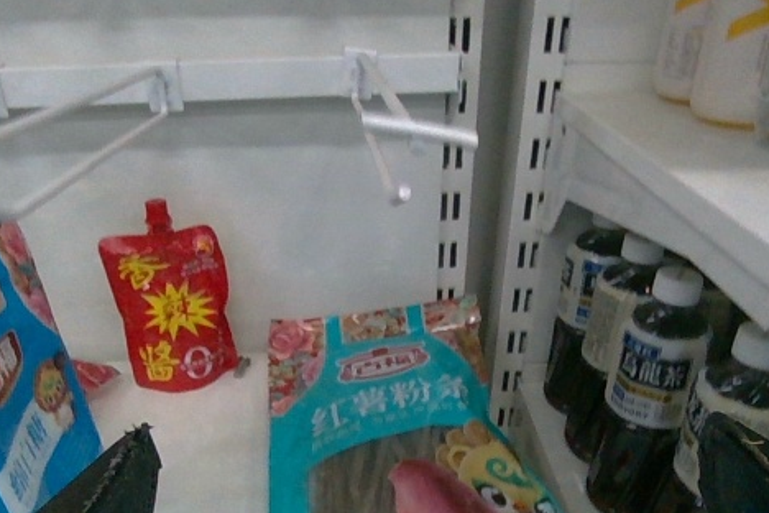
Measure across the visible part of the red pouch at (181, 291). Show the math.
Real span ≈ 9.4 cm
Edges: (118, 309), (228, 279)
Span in pixels = √((228 − 118)² + (309 − 279)²) = 114 px
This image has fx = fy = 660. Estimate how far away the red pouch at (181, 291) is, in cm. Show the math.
Distance = focal length × real span ÷ span in pixels = 660 × 9.4 ÷ 114 = 54.4 cm
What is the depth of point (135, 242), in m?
0.529
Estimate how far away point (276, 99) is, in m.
0.531
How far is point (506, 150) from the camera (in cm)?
59.6
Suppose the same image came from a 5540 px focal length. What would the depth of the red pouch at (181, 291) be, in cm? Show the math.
Distance = focal length × real span ÷ span in pixels = 5540 × 9.4 ÷ 114 = 456.8 cm
